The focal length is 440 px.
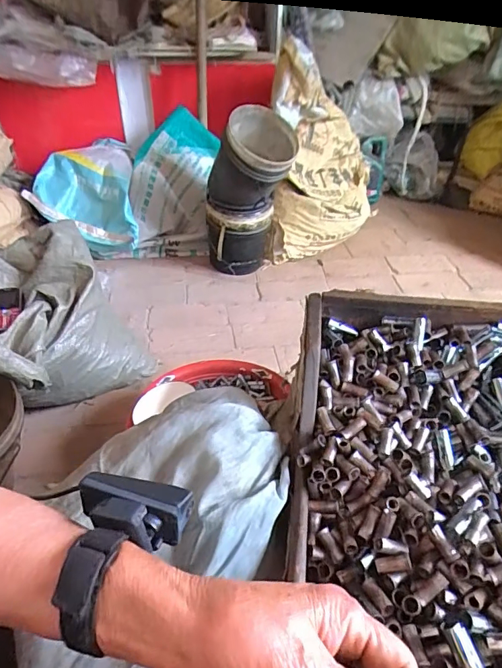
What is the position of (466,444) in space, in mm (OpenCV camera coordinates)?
(195, 100, 400)

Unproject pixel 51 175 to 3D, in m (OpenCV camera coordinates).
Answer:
(-0.619, -0.492, 1.371)

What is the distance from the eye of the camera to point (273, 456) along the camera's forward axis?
406 mm

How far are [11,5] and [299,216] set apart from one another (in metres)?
1.04

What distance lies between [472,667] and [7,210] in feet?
4.78

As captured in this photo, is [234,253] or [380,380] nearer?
[380,380]

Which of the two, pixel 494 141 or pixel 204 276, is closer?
pixel 204 276

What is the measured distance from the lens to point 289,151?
1431mm

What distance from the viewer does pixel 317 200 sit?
1.58m

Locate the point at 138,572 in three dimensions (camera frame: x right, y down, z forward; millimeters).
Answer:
(-60, 129, 238)

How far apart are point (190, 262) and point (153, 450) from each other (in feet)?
4.14

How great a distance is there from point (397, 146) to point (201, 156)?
1.02m

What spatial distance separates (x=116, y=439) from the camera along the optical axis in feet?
1.40

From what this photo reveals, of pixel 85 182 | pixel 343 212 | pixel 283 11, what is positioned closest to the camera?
pixel 85 182

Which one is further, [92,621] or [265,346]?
[265,346]

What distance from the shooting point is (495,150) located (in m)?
2.12

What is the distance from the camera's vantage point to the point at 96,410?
3.486 feet

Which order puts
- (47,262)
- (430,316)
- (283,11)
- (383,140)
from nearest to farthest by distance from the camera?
(430,316), (47,262), (283,11), (383,140)

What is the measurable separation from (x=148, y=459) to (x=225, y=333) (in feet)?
2.98

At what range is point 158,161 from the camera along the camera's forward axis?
1530 mm

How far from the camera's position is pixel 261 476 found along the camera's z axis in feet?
1.27

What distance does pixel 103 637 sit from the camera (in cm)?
23.6

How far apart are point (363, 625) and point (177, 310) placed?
4.179 feet
